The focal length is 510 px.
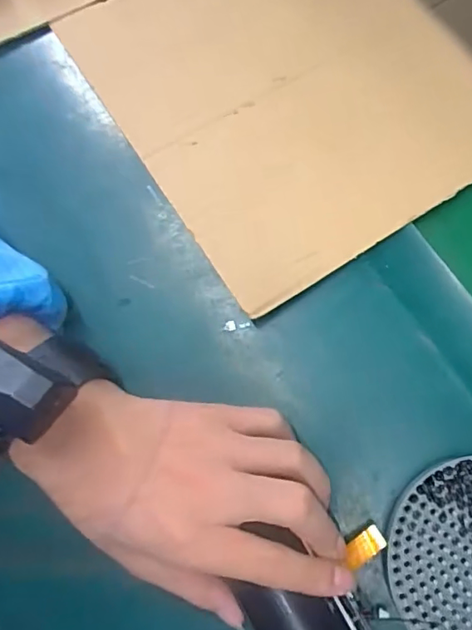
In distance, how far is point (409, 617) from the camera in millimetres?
291

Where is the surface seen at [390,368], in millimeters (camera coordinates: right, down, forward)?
(104, 35, 334)

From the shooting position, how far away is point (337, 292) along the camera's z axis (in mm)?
351

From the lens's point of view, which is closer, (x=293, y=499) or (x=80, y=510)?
(x=293, y=499)

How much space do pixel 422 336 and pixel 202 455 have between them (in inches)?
6.36

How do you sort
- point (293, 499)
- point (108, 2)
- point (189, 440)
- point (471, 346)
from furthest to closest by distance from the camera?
1. point (108, 2)
2. point (471, 346)
3. point (189, 440)
4. point (293, 499)

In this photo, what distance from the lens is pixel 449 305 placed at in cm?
32.9

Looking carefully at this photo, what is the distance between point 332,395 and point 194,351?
9.9cm

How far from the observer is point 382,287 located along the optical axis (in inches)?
13.59

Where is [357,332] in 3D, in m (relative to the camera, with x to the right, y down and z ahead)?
(0.085, 0.011, 0.344)

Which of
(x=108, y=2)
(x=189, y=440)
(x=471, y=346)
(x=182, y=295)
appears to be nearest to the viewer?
(x=189, y=440)

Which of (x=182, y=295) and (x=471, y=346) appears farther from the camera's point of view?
(x=182, y=295)

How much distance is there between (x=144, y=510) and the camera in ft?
0.91

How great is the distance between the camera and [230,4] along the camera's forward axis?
0.45 m

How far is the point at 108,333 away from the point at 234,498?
15.8cm

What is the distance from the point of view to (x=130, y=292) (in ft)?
1.24

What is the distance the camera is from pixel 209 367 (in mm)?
356

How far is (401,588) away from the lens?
295 millimetres

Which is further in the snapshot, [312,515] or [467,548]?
[467,548]

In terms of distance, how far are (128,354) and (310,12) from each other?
35.4 cm

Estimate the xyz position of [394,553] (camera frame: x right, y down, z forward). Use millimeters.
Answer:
(93, 137, 299)

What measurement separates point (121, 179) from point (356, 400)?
235 millimetres
